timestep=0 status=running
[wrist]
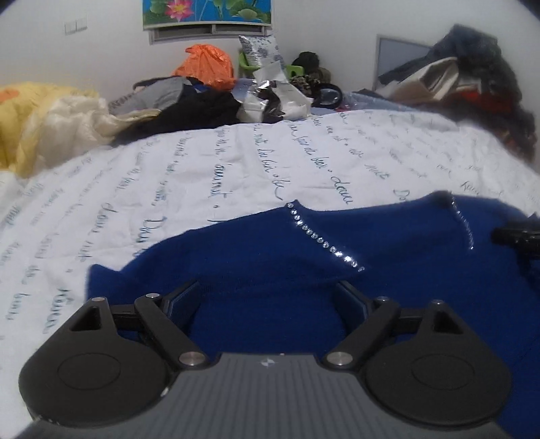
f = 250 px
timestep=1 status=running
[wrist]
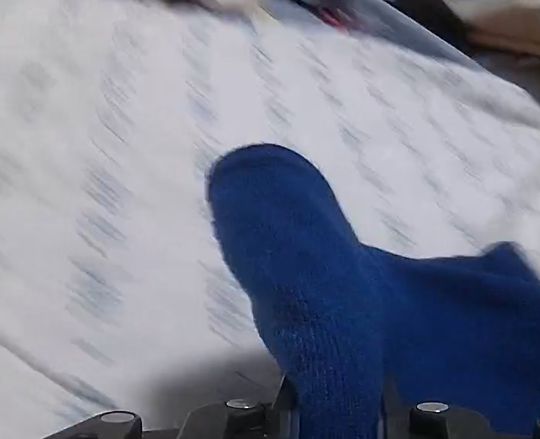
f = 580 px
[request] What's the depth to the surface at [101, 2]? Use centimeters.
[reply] Maybe 51.8 centimetres.
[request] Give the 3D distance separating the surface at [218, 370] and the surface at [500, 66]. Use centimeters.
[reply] My estimate is 166.0 centimetres.
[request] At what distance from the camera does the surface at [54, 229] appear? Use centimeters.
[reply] That's 27.1 centimetres.
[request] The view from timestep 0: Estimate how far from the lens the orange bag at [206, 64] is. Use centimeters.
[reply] About 107.0 centimetres.
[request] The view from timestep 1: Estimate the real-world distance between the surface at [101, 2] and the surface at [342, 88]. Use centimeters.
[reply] 25.2 centimetres
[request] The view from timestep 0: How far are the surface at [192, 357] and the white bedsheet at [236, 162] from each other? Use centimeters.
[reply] I get 27.9 centimetres.
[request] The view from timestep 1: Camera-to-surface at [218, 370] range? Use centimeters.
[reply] It's roughly 24.0 centimetres from the lens.
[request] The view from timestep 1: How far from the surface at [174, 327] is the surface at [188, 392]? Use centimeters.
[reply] Roughly 3.5 centimetres.
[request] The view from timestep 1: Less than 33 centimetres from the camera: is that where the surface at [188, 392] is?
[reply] Yes
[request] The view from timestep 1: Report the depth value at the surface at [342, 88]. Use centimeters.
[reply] Roughly 54.6 centimetres from the viewpoint.
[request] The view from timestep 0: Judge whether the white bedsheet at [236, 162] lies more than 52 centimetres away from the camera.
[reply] No
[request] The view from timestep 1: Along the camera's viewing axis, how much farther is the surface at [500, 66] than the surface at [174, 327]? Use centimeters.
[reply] Looks like 138.0 centimetres.
